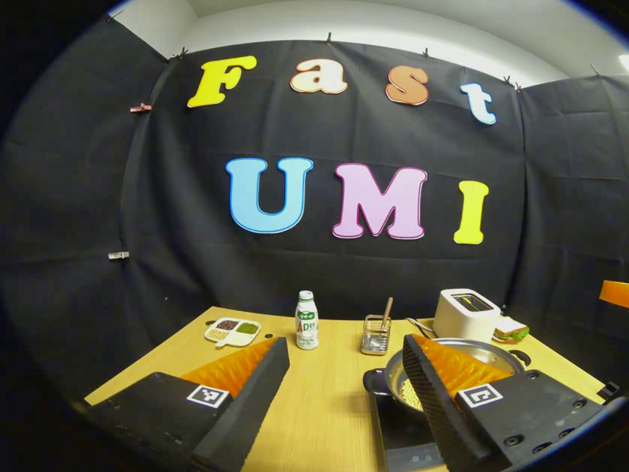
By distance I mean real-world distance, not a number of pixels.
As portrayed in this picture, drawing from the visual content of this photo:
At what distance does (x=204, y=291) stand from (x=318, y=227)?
0.567 m

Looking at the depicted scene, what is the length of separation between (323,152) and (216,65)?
803mm

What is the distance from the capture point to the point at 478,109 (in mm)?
842

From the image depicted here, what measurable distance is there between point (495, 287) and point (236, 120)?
144.4 centimetres

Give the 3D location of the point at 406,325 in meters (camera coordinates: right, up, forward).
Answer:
(0.305, -0.351, 0.730)

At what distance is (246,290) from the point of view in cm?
90.7

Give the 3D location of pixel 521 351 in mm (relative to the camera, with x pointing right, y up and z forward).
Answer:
(549, -375, 399)

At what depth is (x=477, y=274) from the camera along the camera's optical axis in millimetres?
877

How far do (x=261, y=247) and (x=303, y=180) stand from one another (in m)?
0.327

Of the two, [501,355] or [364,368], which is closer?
[501,355]

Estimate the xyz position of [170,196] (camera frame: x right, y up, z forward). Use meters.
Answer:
(-0.614, 0.181, 0.879)

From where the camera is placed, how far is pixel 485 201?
869 mm

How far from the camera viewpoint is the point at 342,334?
2.303 feet

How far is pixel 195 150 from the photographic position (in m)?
0.872

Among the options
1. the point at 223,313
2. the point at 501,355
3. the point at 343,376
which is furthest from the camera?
the point at 223,313

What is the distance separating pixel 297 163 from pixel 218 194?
341 millimetres

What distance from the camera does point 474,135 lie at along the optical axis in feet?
2.838

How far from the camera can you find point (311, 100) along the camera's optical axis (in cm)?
84.7

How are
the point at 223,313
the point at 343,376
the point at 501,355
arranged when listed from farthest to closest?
the point at 223,313
the point at 343,376
the point at 501,355

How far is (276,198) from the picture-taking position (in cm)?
87.9

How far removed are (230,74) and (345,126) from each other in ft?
2.115

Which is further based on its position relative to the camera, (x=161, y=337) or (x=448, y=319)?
(x=161, y=337)
